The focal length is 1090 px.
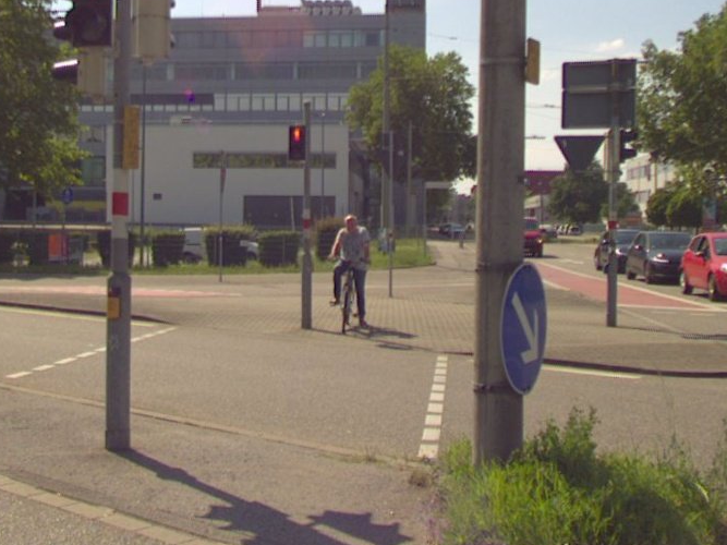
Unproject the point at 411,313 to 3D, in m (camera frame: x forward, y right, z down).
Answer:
(20.57, 0.83, 0.73)

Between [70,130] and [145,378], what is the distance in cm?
3521

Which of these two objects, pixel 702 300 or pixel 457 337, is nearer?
pixel 457 337

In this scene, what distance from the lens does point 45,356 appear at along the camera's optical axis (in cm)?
1225

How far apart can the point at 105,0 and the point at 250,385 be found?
484cm

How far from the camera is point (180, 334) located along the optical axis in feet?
53.7

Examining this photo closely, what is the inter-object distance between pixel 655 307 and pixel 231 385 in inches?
564

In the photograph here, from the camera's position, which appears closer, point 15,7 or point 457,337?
point 457,337

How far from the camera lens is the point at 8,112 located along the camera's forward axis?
41.8 meters

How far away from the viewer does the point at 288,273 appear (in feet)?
118

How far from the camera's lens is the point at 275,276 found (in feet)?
117

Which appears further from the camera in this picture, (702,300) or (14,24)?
(14,24)

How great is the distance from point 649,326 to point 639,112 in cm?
346

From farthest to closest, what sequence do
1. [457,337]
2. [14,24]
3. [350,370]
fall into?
[14,24] → [457,337] → [350,370]

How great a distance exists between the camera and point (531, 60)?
197 inches

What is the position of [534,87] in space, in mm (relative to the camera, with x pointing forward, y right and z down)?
(5083, 772, -826)

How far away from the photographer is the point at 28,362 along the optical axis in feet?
39.3

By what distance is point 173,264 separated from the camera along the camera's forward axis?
3974 centimetres

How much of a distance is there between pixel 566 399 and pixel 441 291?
18.3 metres

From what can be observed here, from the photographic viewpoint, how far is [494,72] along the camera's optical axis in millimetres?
5027

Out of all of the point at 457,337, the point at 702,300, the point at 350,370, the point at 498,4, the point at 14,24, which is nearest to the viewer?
the point at 498,4

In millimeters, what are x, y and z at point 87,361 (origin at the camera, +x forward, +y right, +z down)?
(12122, -3143, 989)

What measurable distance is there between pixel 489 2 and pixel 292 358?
866 cm
